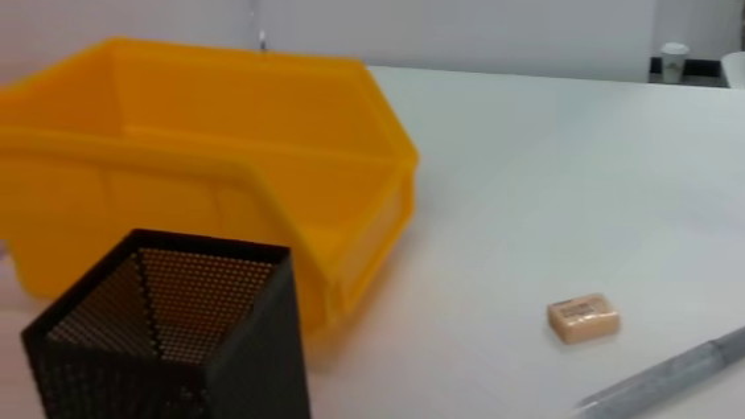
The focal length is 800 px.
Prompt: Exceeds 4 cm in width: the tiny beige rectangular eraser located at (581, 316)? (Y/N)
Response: N

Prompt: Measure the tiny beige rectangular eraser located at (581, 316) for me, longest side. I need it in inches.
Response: 1.4 in

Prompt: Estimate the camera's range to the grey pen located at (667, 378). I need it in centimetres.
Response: 38.9 cm

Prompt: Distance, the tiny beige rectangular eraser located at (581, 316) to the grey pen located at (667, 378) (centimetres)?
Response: 5.6 cm

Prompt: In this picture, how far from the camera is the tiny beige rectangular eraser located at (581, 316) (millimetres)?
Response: 430 mm

